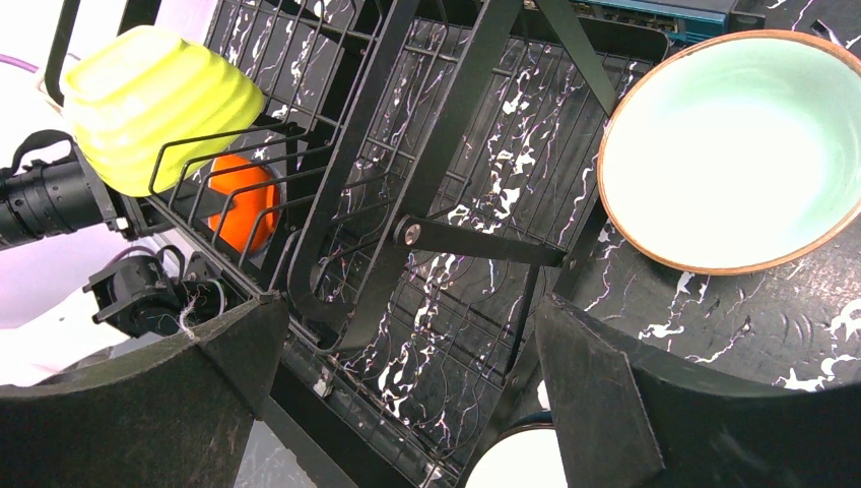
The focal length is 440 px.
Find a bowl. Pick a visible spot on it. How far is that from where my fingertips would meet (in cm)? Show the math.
Where the fingertips would meet: pixel (407, 300), depth ≈ 14.9 cm
Bowl: pixel (730, 151), depth ≈ 21.9 cm
Forward = object depth − fingertip depth = 21.9 − 14.9 = 7.0 cm
Right of the fingertips ≈ 15.8 cm
Down from the fingertips ≈ -6.6 cm
Straight-line distance = √(forward² + right² + down²) = √(7.0² + 15.8² + (-6.6)²) = 18.5 cm
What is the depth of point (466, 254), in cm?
18.9
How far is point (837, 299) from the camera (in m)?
0.267
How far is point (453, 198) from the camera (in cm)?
42.3
